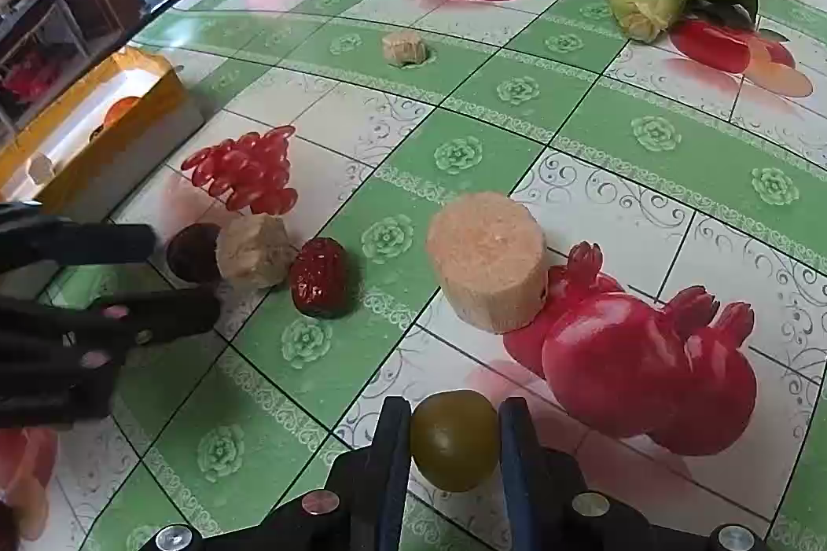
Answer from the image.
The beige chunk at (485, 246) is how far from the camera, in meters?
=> roughly 0.141 m
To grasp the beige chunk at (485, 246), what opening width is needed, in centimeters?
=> roughly 3.3 cm
